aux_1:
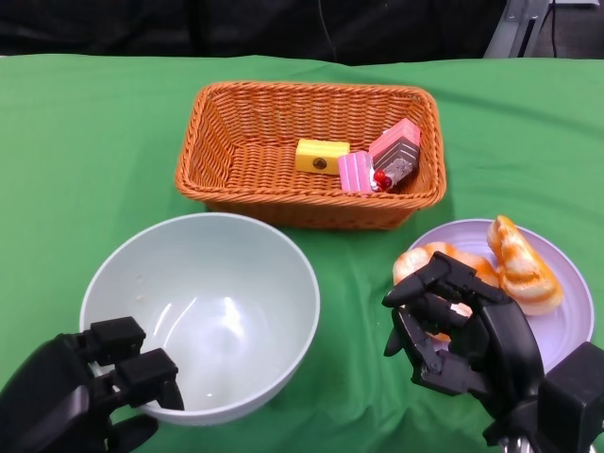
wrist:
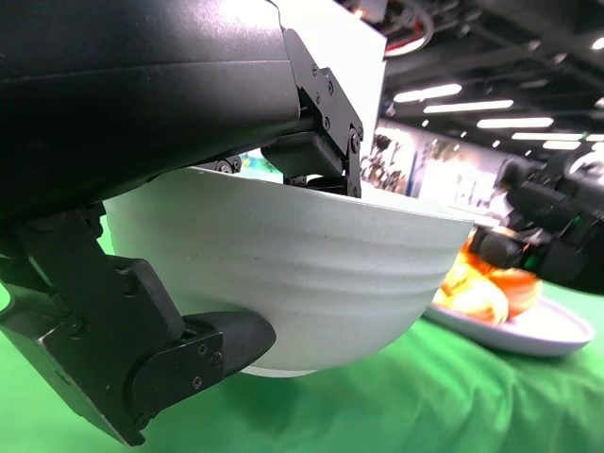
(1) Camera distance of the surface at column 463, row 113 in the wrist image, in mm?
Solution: 5811
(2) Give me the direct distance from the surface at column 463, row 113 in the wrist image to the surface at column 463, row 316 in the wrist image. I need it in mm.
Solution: 6232
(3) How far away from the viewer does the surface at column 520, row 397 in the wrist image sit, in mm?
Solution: 269
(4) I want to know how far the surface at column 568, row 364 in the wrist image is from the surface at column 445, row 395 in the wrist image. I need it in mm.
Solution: 161
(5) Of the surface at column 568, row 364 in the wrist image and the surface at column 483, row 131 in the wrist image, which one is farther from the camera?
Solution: surface at column 483, row 131 in the wrist image
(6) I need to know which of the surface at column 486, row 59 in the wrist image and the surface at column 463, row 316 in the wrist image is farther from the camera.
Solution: surface at column 486, row 59 in the wrist image
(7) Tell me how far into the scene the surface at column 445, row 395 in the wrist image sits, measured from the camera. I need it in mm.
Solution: 253
